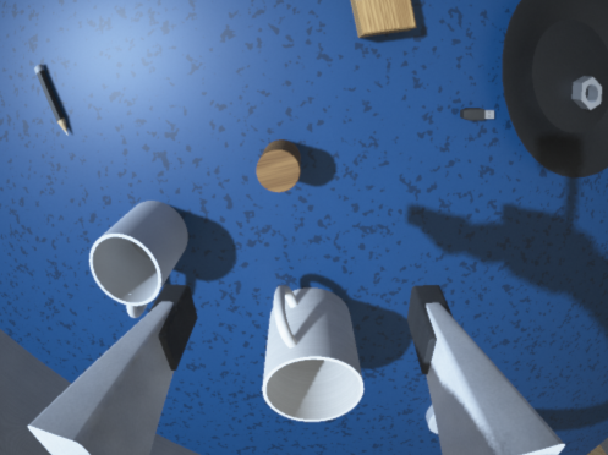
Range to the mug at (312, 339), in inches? approx. 12.5 inches
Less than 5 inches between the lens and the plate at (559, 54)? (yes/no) no
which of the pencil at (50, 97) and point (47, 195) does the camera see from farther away point (47, 195)
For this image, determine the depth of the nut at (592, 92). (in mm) approx. 296 millimetres
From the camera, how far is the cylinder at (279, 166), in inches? approx. 11.5 inches
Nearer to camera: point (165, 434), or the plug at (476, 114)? the plug at (476, 114)
